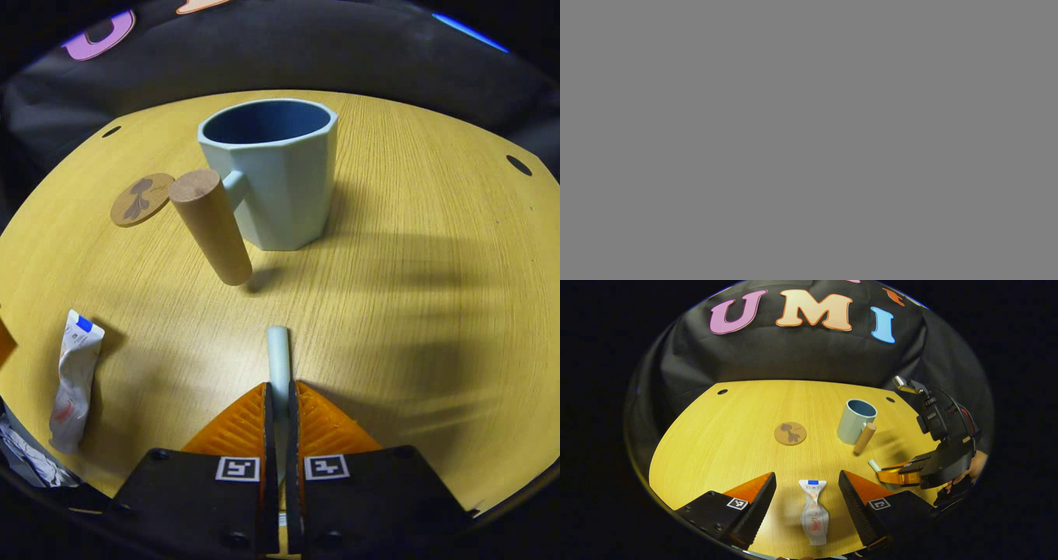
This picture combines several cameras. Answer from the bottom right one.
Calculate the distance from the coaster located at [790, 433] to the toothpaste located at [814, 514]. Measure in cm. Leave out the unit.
21
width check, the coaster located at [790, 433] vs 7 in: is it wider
No
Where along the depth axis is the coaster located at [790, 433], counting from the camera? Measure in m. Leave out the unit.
0.29
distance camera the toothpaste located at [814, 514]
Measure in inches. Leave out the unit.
5
